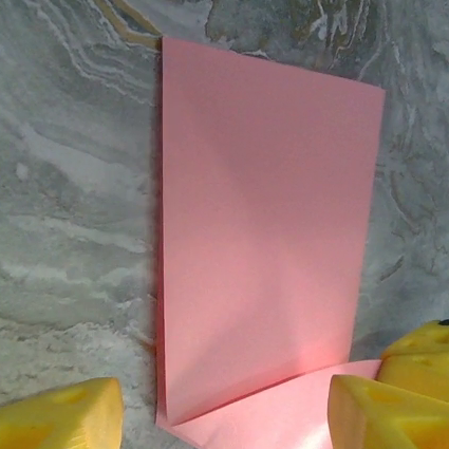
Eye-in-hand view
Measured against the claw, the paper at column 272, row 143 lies right.
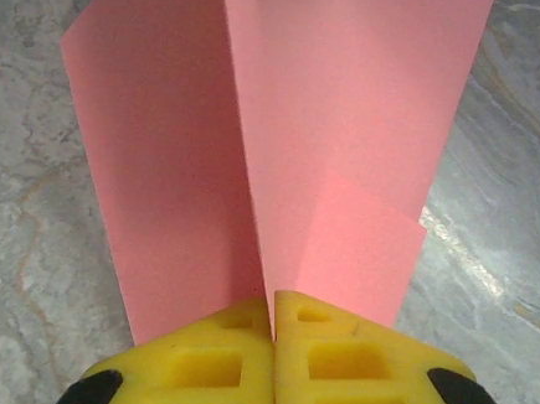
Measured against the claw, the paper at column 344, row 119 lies right.
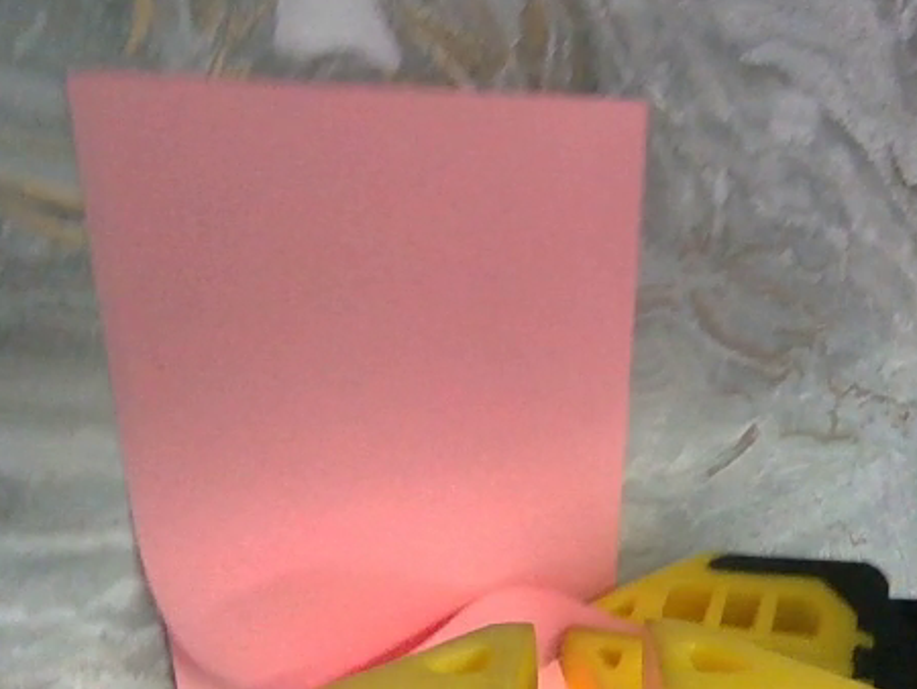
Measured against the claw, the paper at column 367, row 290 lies left.
